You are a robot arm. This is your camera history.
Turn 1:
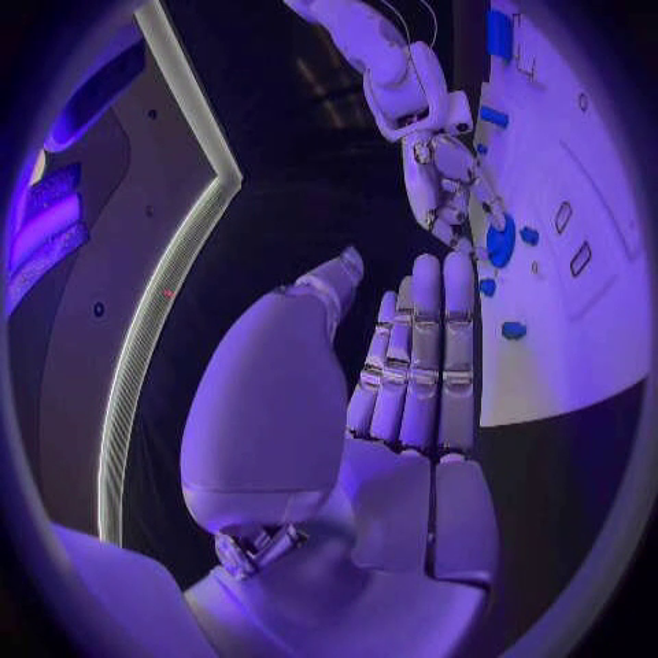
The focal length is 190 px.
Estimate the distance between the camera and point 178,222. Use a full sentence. Point 178,222 sits 3.6 feet from the camera.
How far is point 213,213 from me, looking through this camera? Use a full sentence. The camera sees point 213,213 at a depth of 4.2 feet.
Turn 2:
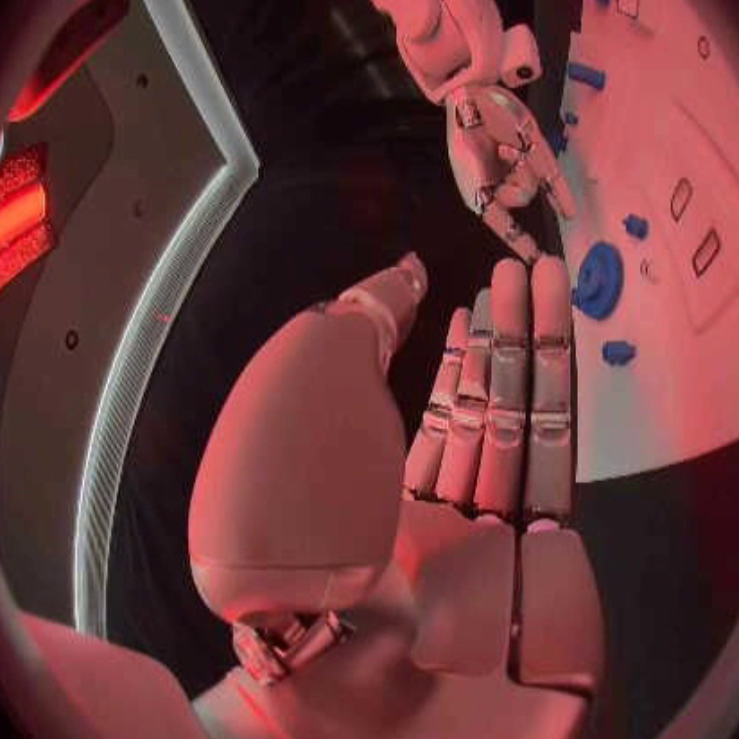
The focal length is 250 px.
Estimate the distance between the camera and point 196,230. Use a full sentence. The depth of point 196,230 is 4.0 feet.
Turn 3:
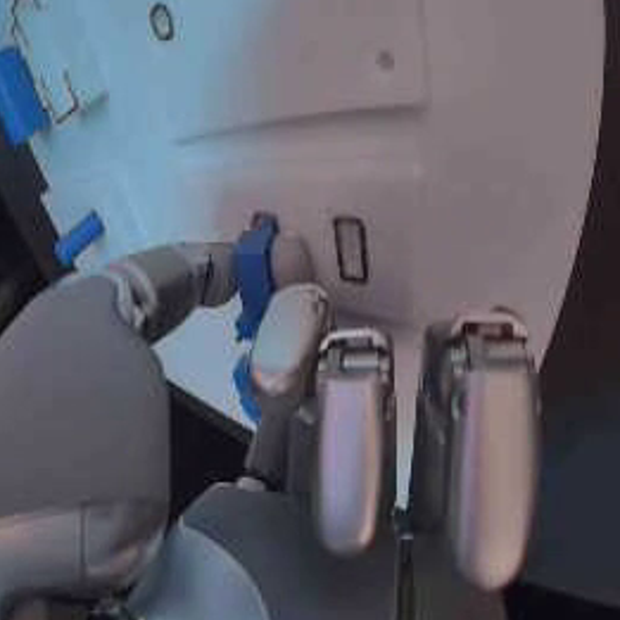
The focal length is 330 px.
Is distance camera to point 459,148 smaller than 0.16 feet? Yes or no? no
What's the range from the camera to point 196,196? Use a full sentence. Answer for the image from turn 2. Point 196,196 has a depth from the camera of 3.9 feet.
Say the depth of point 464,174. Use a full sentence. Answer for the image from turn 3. Along the camera's viewing axis, point 464,174 is 0.3 feet out.
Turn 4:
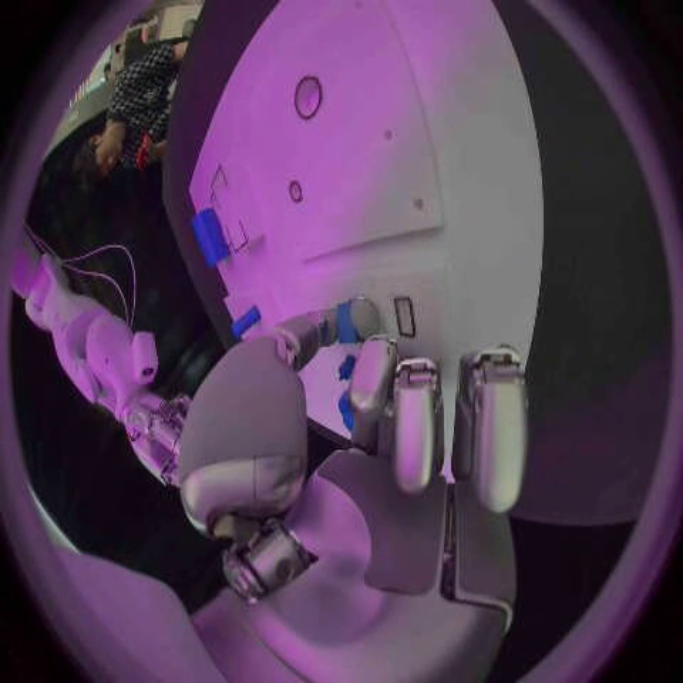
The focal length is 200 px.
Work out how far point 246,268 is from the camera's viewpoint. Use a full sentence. Seen from the camera, point 246,268 lies at a depth of 0.7 feet.
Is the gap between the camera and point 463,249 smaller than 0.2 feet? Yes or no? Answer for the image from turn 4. no
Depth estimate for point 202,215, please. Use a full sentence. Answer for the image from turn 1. The camera's distance to point 202,215 comes out to 4.0 feet.
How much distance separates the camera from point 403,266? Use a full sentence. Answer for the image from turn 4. Along the camera's viewing axis, point 403,266 is 0.3 feet out.
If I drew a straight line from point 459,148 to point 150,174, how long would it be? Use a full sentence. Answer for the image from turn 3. The distance of point 459,148 from point 150,174 is about 0.5 feet.
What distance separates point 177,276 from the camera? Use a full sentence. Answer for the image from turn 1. The z-distance from the camera to point 177,276 is 3.6 feet.
